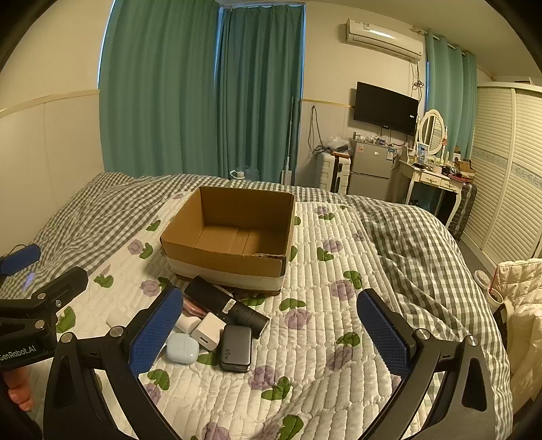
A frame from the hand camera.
Find the depth of the point at [446, 277].
A. 0.259 m B. 0.565 m
Answer:
A. 0.259 m
For my depth test, please say which of the point at [265, 185] and the black cylinder near [225, 305] is the farther object.
A. the point at [265, 185] B. the black cylinder near [225, 305]
Answer:
A. the point at [265, 185]
Camera-to-point at [195, 291] range?
A. 0.213 m B. 0.325 m C. 0.496 m
Answer:
B. 0.325 m
Distance from camera: which is greater, the point at [322, 167] or the point at [179, 205]?
A. the point at [179, 205] B. the point at [322, 167]
Answer:
B. the point at [322, 167]
How far from the camera would you say the point at [362, 73] is?
A. 2.985 m B. 1.610 m C. 0.869 m
Answer:
B. 1.610 m
